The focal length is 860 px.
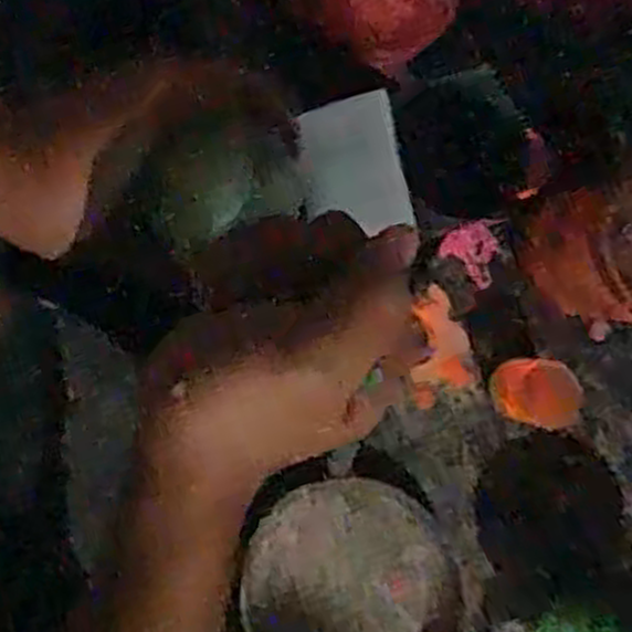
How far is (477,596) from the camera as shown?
0.886 meters

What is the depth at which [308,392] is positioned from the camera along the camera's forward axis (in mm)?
271

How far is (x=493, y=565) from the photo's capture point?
88.9 cm

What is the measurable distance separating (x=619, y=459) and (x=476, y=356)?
15.2cm

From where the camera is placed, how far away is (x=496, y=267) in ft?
2.889

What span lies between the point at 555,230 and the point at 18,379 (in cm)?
54.6

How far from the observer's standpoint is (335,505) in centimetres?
84.6

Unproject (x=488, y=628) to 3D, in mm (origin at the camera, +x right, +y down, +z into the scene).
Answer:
(146, 271, 882)

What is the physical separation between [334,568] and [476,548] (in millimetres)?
136

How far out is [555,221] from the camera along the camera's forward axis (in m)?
0.868

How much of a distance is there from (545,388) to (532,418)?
3.1cm

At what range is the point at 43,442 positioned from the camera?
85.9cm

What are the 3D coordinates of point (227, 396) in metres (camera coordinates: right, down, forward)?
(-0.028, 0.023, 0.271)

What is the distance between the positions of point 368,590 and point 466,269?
0.311 metres

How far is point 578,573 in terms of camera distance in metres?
0.880

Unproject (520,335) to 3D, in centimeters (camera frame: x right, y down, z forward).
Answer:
(19.1, 1.1, 88.8)

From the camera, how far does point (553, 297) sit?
0.876 m

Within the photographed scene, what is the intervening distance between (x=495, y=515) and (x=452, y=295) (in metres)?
0.205
